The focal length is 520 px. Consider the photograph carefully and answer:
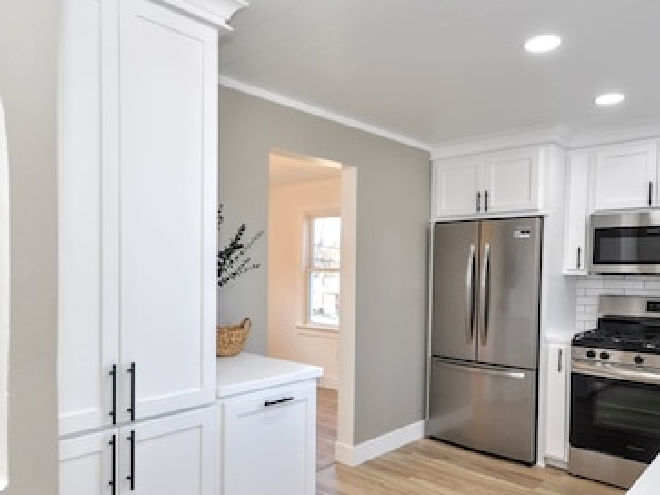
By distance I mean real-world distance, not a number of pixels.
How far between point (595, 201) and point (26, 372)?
3.87 meters

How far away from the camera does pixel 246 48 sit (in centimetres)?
248

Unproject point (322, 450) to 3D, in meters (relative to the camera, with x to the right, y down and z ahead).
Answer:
(-0.06, 1.58, 3.95)

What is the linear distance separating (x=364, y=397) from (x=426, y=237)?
1425mm

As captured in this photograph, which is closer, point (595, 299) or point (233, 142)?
point (233, 142)

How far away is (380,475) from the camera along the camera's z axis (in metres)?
3.45

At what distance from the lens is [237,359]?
2544 mm

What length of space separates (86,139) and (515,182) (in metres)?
3.15

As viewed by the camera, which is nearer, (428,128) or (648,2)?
(648,2)

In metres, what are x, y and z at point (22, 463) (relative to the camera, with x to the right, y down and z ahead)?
(-0.69, 0.49, 1.10)

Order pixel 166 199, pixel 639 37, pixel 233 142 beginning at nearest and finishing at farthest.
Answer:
pixel 166 199 < pixel 639 37 < pixel 233 142

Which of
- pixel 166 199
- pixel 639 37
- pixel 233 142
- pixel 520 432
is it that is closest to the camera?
pixel 166 199

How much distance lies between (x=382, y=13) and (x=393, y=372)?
2.62m

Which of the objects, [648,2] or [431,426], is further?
[431,426]

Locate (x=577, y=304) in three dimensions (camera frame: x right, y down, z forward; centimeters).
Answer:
(193, 46, 420)

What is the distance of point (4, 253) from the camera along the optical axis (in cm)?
110

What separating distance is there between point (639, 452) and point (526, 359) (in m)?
0.86

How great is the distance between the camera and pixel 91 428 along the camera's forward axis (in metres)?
1.58

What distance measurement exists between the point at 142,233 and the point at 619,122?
3331 mm

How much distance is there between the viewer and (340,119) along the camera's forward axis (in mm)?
3534

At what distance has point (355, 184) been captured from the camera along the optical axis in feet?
12.1

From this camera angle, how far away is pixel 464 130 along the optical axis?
388cm

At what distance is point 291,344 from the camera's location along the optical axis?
20.5 feet
